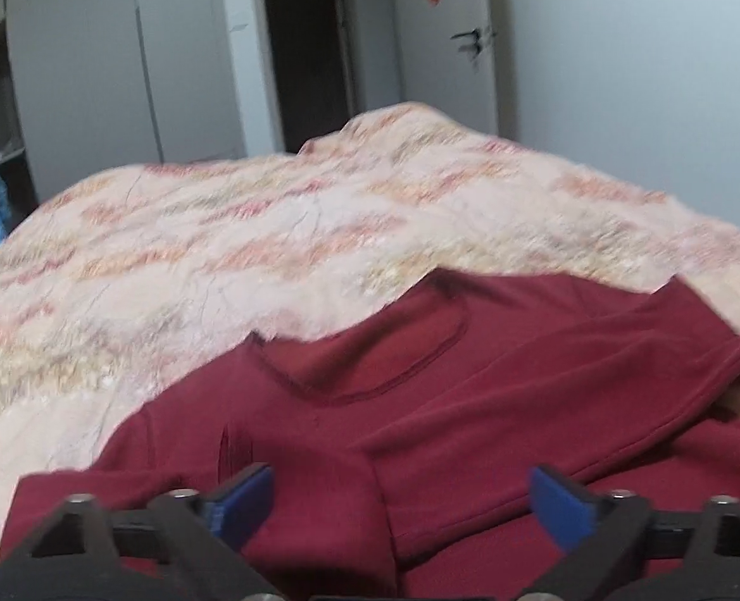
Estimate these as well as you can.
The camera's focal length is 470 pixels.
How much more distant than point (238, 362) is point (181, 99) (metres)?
2.00
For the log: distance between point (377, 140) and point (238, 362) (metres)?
1.02
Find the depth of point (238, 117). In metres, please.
2.49
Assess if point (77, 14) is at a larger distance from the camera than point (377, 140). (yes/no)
Yes
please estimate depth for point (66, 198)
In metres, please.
1.23
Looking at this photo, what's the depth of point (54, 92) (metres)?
2.05
